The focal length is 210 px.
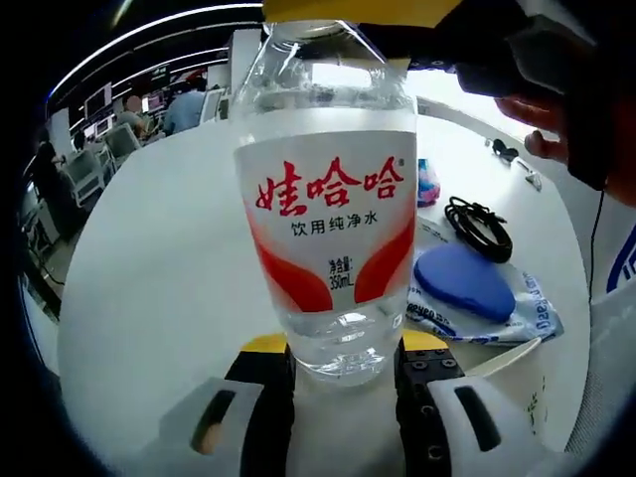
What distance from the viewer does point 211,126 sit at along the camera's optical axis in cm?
55.3

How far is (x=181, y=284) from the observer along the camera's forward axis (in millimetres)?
141

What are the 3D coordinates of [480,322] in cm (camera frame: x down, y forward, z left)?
(6.4, 13.6, -11.8)

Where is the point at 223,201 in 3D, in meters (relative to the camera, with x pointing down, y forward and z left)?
(-0.054, 0.231, 0.143)

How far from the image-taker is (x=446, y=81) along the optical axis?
5.591ft

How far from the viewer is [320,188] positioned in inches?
1.88

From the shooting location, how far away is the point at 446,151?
520mm

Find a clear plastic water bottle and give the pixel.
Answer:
[331, 198]

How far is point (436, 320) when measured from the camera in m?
0.135

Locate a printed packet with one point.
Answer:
(517,315)

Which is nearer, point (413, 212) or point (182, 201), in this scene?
point (413, 212)

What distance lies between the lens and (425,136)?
62.5cm

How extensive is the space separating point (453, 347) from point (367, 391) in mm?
73

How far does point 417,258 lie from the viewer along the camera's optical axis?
18.0 centimetres

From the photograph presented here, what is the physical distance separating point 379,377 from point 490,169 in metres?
0.678

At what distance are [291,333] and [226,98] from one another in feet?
10.271

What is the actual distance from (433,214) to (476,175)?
304 mm

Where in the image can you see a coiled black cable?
[480, 226]

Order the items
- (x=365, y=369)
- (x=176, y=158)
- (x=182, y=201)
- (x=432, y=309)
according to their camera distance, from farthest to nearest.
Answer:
(x=176, y=158)
(x=182, y=201)
(x=432, y=309)
(x=365, y=369)

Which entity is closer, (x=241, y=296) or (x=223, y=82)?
(x=241, y=296)

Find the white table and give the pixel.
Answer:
(150, 278)
